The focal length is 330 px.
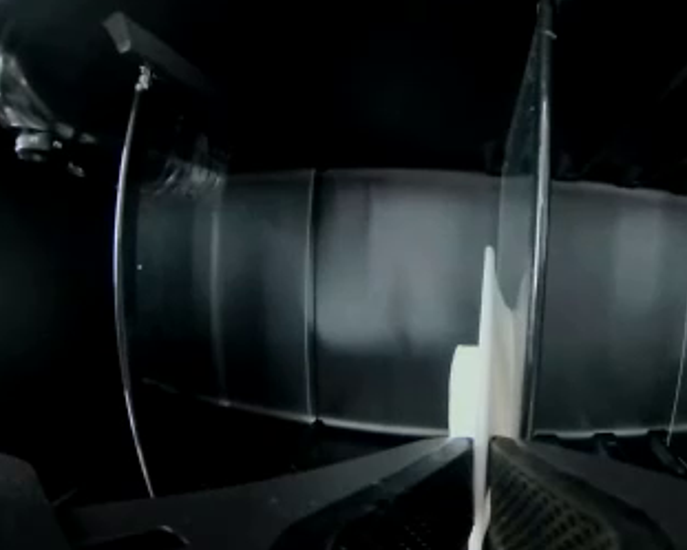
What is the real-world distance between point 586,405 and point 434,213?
0.280m

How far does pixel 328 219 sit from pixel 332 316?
11.0 centimetres

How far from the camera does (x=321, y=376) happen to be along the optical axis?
407 millimetres

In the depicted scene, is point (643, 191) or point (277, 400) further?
point (277, 400)

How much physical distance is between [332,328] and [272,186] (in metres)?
0.180

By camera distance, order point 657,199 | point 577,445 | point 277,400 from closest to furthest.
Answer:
point 657,199 → point 577,445 → point 277,400

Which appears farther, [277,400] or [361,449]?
[277,400]

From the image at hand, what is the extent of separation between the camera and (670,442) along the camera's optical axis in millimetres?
234

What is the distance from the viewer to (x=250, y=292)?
1.421ft

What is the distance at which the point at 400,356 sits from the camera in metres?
0.368

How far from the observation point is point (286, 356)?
42.2 centimetres

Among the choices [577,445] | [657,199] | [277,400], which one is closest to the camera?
[657,199]

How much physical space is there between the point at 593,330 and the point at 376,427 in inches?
10.89

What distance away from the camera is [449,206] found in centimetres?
33.5

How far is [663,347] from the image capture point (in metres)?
0.247

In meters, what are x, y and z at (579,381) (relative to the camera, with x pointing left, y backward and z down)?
(-0.248, -0.289, 0.122)

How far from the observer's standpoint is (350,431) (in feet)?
1.285

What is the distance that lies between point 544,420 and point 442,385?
4.95 inches

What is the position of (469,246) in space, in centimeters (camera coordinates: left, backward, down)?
(-12.9, -33.0, -3.1)

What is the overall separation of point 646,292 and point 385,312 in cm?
29.5

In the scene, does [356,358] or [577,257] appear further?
[356,358]

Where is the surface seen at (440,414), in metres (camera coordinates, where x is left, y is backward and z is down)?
(-0.103, -0.356, 0.162)

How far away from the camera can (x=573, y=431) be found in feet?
0.967
